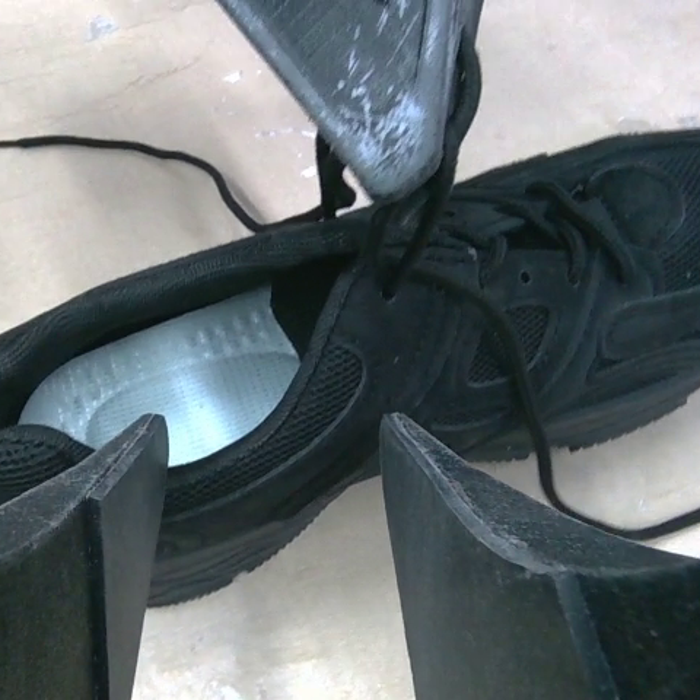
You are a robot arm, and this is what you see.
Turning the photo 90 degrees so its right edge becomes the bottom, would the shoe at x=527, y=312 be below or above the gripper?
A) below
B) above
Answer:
A
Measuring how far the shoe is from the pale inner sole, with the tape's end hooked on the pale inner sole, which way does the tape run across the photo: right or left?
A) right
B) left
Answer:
A
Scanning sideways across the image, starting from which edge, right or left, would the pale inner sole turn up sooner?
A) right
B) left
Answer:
B
